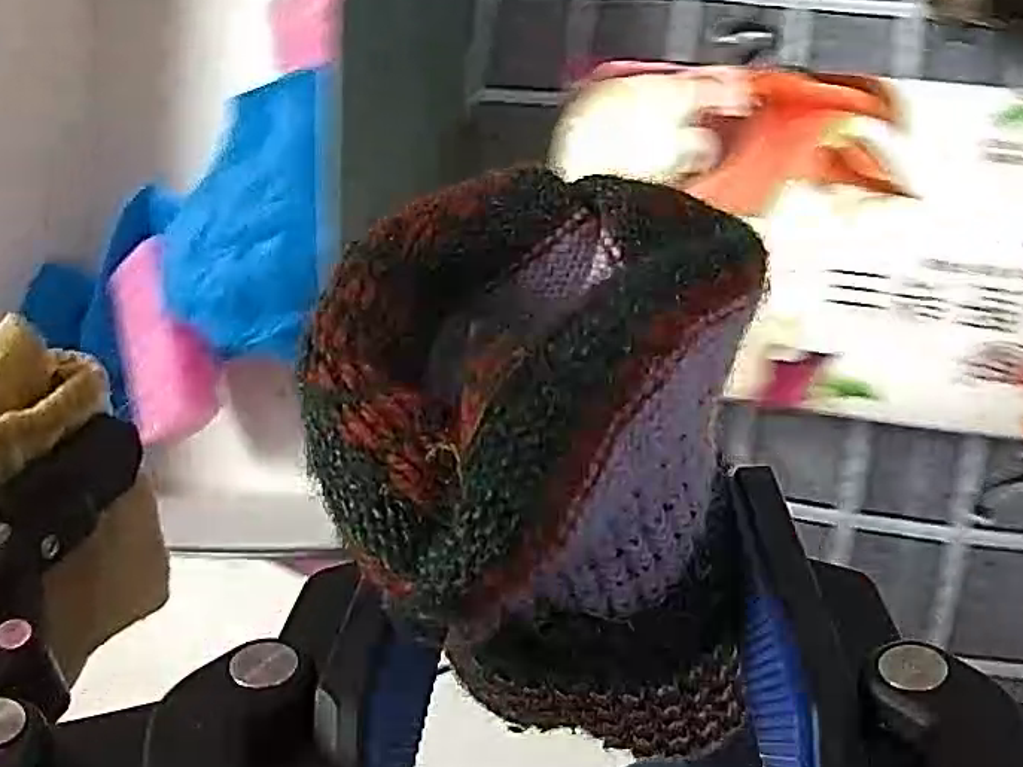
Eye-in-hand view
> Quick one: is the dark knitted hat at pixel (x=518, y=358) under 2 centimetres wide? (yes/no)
no
